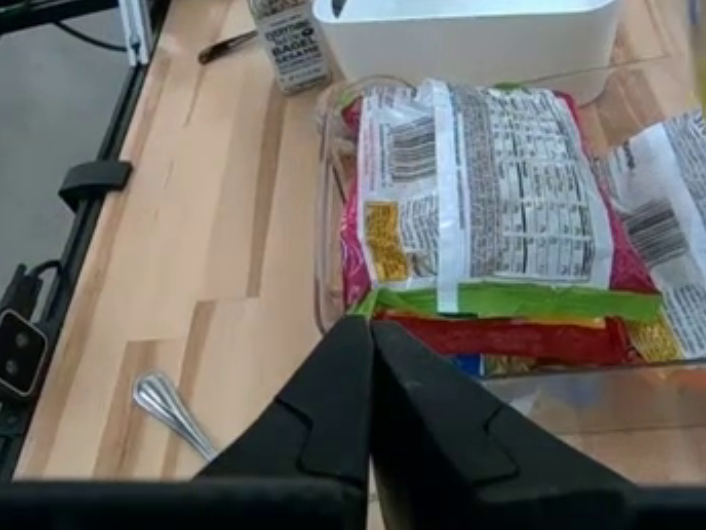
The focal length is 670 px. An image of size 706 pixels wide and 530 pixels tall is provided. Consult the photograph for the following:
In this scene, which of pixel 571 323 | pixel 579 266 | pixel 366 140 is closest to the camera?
pixel 579 266

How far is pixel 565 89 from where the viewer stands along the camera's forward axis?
0.432m

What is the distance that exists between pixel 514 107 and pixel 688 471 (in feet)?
0.593

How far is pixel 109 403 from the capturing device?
1.319ft

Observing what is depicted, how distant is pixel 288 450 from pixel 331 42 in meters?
0.416

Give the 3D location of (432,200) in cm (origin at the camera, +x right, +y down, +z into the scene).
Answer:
(3.0, -2.5, 26.3)

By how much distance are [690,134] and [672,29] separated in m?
0.214

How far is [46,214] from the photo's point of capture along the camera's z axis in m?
1.839

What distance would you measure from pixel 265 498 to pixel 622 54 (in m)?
0.500

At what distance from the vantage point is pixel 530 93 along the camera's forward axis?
309mm

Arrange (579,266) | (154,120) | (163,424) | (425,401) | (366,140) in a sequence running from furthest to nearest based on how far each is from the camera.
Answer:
(154,120)
(163,424)
(366,140)
(579,266)
(425,401)

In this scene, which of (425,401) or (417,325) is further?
(417,325)

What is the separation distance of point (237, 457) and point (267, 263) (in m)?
0.376

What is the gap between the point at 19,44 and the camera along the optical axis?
244.5cm

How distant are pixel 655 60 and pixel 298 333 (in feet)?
0.983

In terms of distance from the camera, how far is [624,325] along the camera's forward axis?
277 millimetres

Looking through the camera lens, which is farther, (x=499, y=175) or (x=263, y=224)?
(x=263, y=224)

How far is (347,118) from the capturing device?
32.4 centimetres

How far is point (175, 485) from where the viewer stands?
3.5 centimetres

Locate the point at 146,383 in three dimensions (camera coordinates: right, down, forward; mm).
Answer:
(-125, 71, 400)

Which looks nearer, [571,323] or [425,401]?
[425,401]

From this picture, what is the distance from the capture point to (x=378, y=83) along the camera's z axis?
1.537ft

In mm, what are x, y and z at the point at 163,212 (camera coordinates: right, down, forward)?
(-141, -39, 486)
